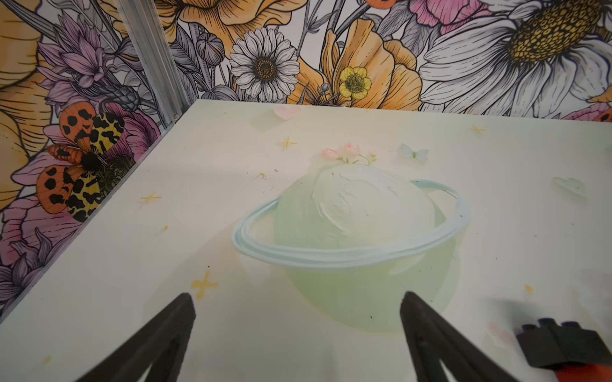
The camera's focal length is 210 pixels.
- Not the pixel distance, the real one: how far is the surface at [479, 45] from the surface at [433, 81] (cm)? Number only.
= 7.3
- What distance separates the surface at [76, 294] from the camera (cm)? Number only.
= 18.8
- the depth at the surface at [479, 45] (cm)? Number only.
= 34.4
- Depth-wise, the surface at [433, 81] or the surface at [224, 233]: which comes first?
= surface at [224, 233]
